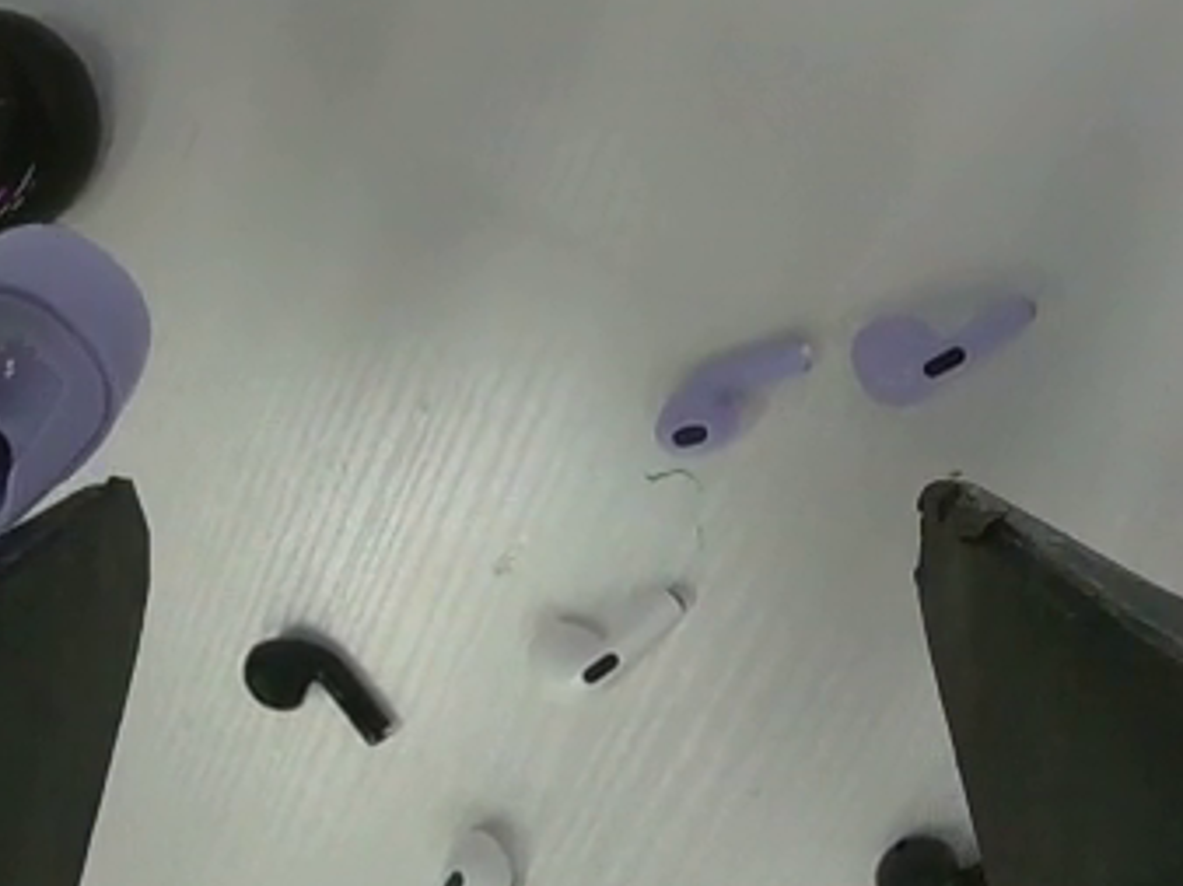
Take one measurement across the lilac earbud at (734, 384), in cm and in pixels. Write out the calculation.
Physical size ≈ 3.2 cm
Edges: (666, 449), (788, 334)
Apparent size = √((788 - 666)² + (449 - 334)²) = 168 px
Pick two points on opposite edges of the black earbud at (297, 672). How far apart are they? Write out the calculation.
Physical size ≈ 2.9 cm
Edges: (250, 655), (385, 704)
Apparent size = √((385 - 250)² + (704 - 655)²) = 144 px
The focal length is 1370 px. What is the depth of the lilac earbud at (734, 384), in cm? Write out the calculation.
Distance from the camera = focal length × physical size / apparent size = 1370 × 3.2 / 168 = 26.1 cm
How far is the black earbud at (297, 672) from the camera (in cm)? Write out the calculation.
Distance from the camera = focal length × physical size / apparent size = 1370 × 2.9 / 144 = 27.6 cm
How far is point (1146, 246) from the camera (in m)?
0.240
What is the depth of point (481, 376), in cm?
27.3
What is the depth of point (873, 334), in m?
0.250
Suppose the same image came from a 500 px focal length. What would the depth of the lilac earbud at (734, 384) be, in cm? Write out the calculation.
Distance from the camera = focal length × physical size / apparent size = 500 × 3.2 / 168 = 9.5 cm
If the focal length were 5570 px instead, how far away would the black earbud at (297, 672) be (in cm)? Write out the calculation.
Distance from the camera = focal length × physical size / apparent size = 5570 × 2.9 / 144 = 112.2 cm
